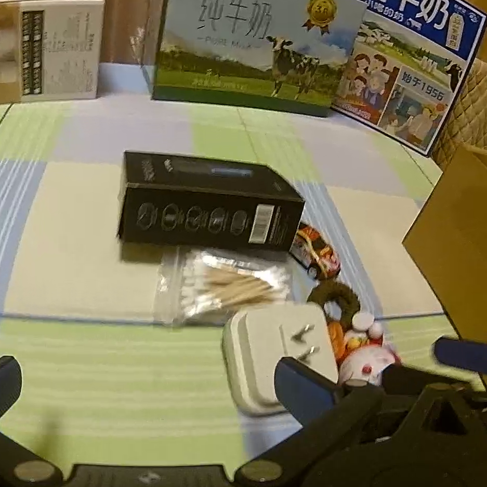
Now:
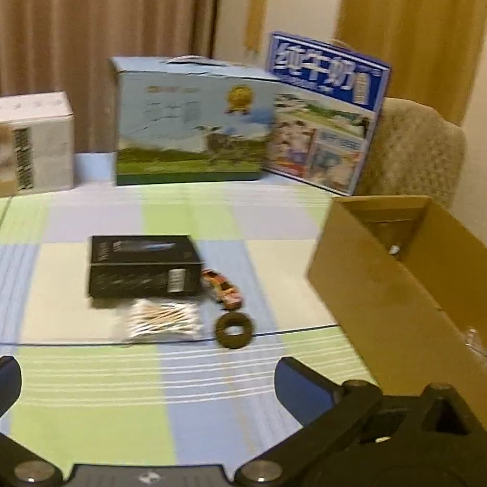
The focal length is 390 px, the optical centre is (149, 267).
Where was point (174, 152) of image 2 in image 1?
[233, 64]
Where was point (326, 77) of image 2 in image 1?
[417, 10]
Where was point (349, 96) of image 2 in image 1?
[440, 37]
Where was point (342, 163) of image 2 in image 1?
[423, 113]
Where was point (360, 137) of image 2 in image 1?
[446, 87]
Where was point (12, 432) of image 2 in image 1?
out of view
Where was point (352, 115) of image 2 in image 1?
[441, 60]
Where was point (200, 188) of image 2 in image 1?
[261, 116]
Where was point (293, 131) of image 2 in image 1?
[371, 66]
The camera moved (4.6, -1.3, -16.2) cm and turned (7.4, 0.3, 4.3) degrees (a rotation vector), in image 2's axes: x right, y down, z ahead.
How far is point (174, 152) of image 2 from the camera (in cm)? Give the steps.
In image 1: (233, 64)
Lens distortion: too large to triangulate
Estimated depth ≈ 62.8 cm
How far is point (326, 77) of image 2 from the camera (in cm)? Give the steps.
In image 1: (417, 10)
Lens distortion: too large to triangulate
Estimated depth ≈ 57.9 cm
